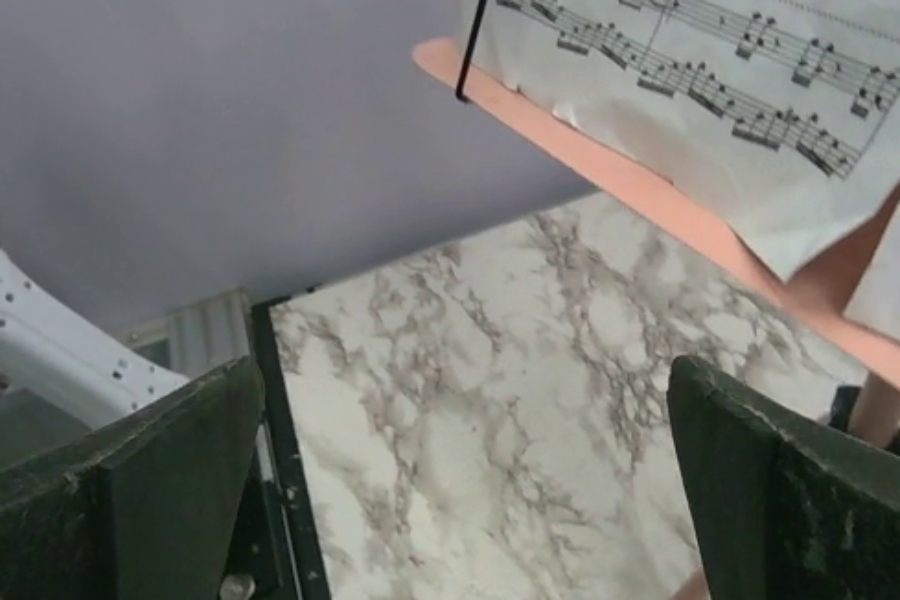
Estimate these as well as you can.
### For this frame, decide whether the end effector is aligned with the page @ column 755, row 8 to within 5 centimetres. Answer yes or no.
no

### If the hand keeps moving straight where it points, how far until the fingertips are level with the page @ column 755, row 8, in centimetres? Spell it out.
eleven centimetres

